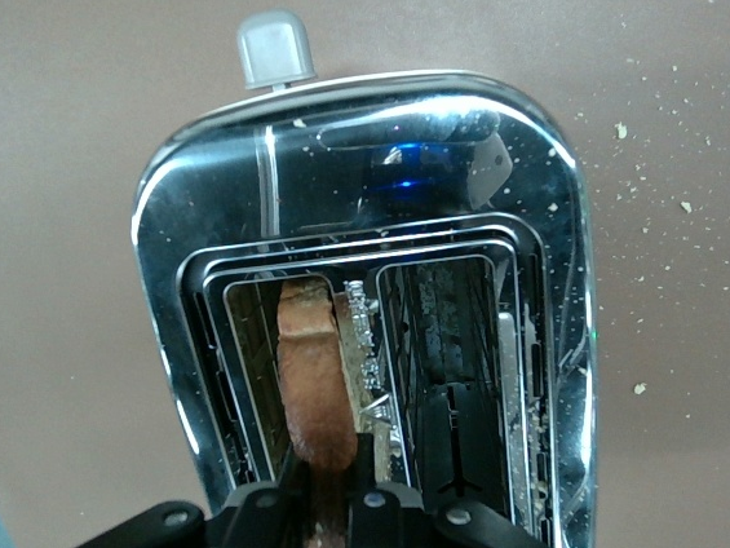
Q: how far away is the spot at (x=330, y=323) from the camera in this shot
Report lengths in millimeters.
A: 150 millimeters
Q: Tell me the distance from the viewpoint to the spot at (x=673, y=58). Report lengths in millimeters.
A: 287 millimeters
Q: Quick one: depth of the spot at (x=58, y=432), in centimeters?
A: 42.8 centimeters
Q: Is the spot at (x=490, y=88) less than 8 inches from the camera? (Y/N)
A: Y
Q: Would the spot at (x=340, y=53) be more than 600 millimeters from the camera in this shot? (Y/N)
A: N
